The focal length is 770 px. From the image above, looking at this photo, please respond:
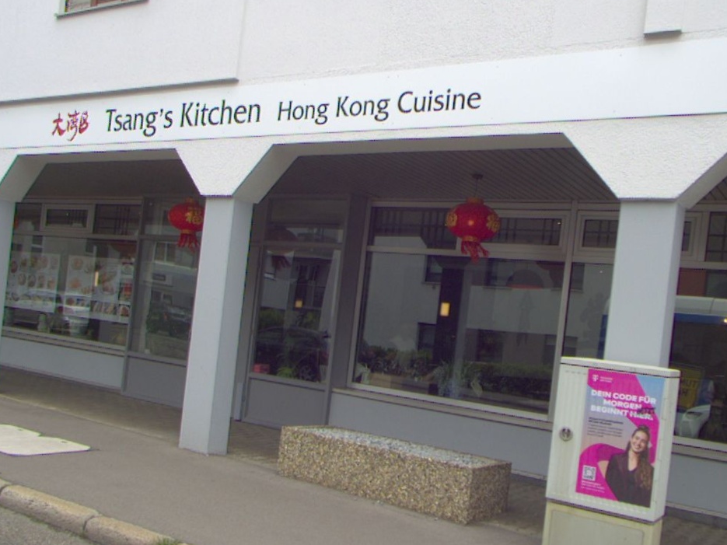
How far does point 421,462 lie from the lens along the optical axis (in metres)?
6.22

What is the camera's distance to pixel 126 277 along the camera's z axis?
1284cm

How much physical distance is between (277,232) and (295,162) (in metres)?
3.20

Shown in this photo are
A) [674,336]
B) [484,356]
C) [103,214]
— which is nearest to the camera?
[674,336]

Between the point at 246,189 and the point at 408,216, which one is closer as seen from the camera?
the point at 246,189

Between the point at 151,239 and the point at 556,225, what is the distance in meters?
6.16

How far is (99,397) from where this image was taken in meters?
11.5

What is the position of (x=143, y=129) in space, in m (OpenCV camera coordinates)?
(-2.37, -1.48, 8.65)

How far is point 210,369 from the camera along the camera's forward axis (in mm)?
7764

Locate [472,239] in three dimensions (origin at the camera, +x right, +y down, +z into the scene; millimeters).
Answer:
(1101, -312, 7728)

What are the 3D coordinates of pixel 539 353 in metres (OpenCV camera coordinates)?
(3.43, 1.51, 14.68)

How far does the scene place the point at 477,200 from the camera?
7.80 m

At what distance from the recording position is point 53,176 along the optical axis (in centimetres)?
1174

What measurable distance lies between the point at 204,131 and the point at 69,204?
261 inches

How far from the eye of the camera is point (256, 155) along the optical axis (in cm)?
767

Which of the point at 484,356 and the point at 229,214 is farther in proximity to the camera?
the point at 484,356

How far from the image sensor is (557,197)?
8581 millimetres

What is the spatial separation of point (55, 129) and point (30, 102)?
724 mm

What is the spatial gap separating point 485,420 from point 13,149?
6.70m

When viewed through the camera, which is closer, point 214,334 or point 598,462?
point 598,462

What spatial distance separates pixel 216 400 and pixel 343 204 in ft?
12.5

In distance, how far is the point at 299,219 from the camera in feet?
40.0

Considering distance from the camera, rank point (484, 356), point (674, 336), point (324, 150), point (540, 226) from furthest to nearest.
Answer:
point (484, 356) > point (540, 226) > point (324, 150) > point (674, 336)
